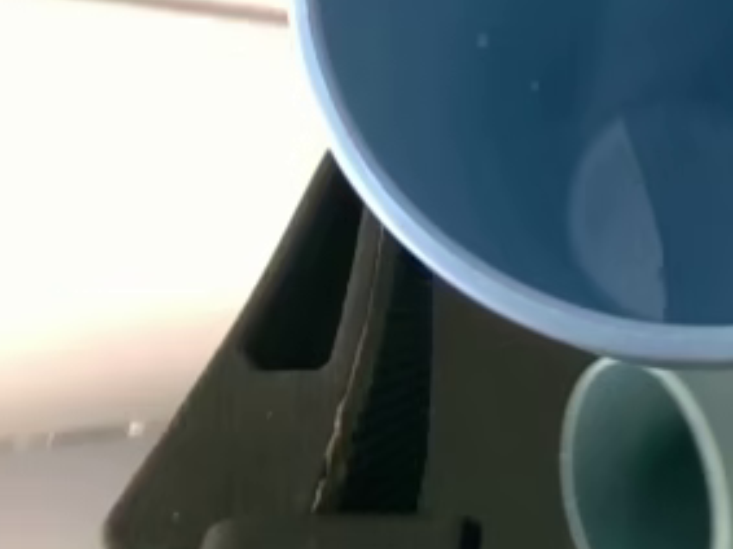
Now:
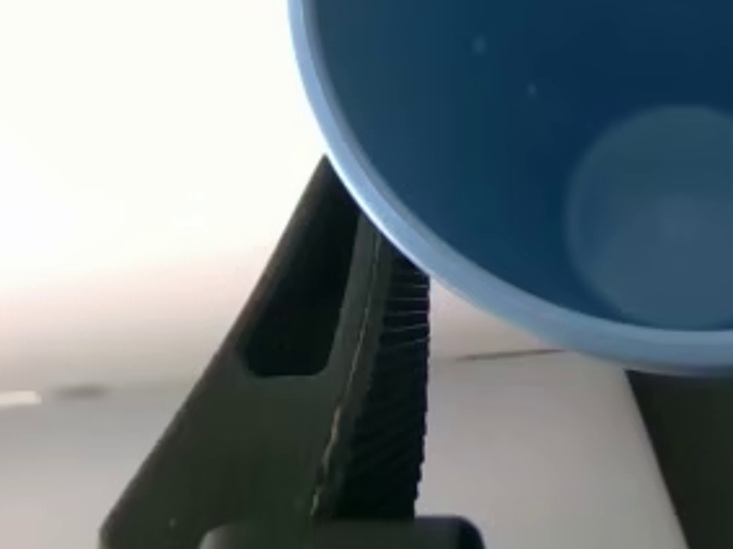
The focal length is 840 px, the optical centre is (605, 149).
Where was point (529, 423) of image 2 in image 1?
hidden
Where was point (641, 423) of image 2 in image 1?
hidden
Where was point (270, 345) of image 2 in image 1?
on the gripper
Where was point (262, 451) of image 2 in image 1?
on the gripper
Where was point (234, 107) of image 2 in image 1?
out of view
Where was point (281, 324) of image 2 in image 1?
on the gripper
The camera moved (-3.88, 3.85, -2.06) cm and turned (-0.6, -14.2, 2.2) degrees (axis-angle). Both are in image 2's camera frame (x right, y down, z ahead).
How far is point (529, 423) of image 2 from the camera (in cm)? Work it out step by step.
In image 1: hidden, so can't triangulate
Estimated depth ≈ 73.7 cm
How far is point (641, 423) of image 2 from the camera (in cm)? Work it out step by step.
In image 1: hidden, so can't triangulate
Estimated depth ≈ 74.4 cm
